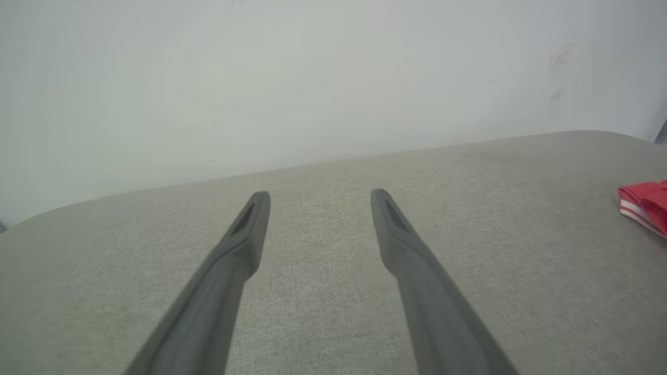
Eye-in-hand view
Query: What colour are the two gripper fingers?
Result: The gripper fingers are grey.
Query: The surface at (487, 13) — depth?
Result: Approx. 519 millimetres
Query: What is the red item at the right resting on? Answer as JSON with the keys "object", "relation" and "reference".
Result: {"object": "red item", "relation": "on", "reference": "flat surface"}
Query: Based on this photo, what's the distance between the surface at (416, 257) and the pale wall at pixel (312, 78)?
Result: Approx. 511 millimetres
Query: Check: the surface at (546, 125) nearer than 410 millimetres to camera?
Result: No
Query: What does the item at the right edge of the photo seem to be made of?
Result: It seems to be made of fabric.
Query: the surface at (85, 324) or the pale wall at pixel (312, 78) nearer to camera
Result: The surface at (85, 324)
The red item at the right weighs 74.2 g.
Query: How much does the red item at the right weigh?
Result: 74.2 g
